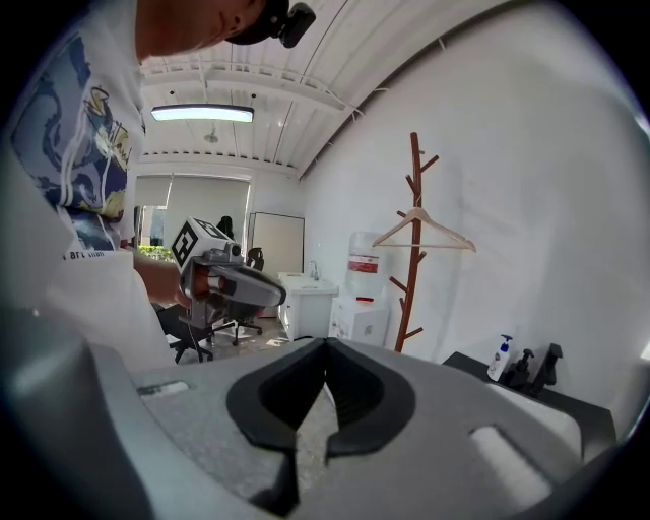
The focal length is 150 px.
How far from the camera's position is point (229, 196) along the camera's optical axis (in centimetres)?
283.1

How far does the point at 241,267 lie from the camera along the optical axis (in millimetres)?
230

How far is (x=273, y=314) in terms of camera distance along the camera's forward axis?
7.751 ft

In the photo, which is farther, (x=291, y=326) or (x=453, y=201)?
(x=291, y=326)

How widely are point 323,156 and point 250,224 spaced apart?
1.796 meters

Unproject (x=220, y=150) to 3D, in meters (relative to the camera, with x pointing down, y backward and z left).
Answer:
(-2.191, -2.333, 2.121)

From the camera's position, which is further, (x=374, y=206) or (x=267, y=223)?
(x=267, y=223)

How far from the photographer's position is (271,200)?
3012mm

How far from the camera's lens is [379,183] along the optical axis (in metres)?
1.109

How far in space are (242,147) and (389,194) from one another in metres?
2.967

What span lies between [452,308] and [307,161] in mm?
3092

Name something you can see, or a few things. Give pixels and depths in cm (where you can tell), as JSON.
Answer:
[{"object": "coat rack", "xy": [413, 273], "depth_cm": 55.6}, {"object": "clothes hanger", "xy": [423, 233]}]

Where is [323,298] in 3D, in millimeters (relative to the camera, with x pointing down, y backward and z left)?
(387, -1519, 31)

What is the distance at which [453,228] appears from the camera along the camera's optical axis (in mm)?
604

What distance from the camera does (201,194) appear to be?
2.591 metres

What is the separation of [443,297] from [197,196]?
162.53 inches

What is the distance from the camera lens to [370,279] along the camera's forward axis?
91.3 cm

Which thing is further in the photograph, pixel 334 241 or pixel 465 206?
pixel 334 241
